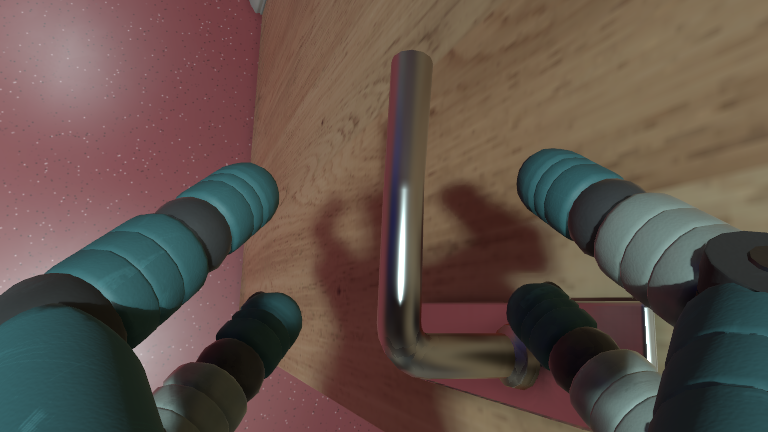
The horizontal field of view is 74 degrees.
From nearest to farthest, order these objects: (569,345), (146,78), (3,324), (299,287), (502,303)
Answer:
(3,324)
(569,345)
(502,303)
(299,287)
(146,78)

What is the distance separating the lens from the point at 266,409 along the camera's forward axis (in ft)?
3.693

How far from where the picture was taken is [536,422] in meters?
0.195

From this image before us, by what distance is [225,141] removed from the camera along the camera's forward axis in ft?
3.881

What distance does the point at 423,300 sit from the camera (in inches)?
11.56

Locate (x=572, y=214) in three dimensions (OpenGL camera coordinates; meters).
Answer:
(0.036, 0.000, -0.098)

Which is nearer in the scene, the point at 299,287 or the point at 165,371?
the point at 299,287

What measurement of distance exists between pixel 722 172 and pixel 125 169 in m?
1.157

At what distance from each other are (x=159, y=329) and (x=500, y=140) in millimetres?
1023

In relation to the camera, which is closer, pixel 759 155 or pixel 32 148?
pixel 759 155

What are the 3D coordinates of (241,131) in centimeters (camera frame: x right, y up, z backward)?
(-33.5, 19.9, -120.1)

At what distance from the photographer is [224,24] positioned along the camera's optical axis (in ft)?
4.020

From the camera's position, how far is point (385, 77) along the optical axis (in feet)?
1.275

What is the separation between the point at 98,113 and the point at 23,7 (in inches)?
10.31

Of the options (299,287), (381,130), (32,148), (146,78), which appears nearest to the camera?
(381,130)

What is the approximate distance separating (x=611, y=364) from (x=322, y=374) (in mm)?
398

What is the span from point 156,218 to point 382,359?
0.272 metres

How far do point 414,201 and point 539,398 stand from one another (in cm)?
8.6

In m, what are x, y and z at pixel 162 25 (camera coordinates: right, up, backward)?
(-0.507, 0.436, -1.170)

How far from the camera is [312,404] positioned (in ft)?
3.820

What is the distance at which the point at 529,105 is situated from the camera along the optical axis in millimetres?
218

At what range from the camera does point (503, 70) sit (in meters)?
0.239

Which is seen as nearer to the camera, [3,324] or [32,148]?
[3,324]
